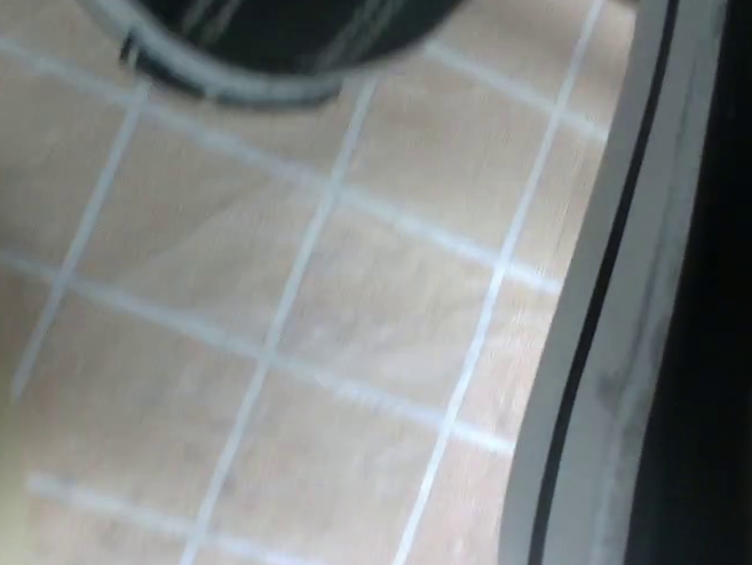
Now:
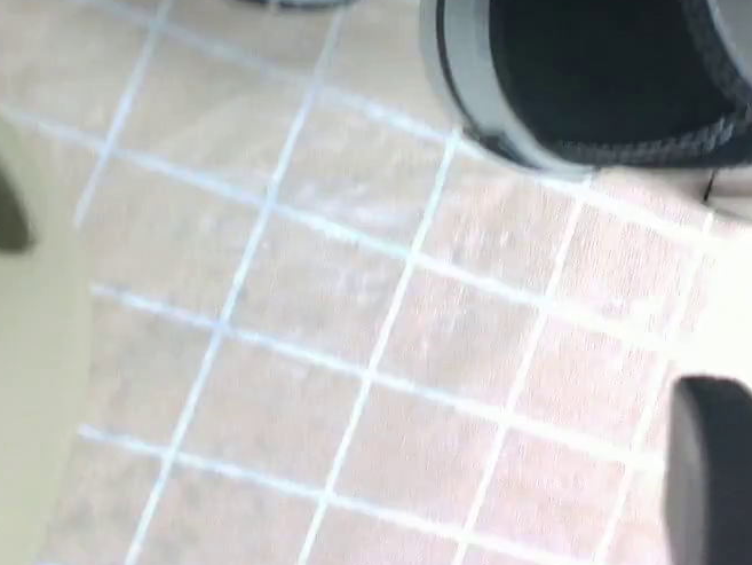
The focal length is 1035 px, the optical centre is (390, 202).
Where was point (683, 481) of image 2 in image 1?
on the gripper
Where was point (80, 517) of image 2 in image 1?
out of view
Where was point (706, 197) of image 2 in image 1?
out of view
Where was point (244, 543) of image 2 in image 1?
out of view
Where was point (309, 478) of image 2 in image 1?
out of view
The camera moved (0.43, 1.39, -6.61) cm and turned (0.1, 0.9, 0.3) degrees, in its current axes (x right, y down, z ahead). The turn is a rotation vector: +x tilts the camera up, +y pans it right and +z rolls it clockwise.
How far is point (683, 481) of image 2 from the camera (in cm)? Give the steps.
In image 1: it moves with the camera, so can't triangulate
Depth ≈ 10.8 cm
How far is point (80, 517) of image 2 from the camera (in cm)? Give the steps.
In image 1: out of view, so can't triangulate
Depth ≈ 28.9 cm
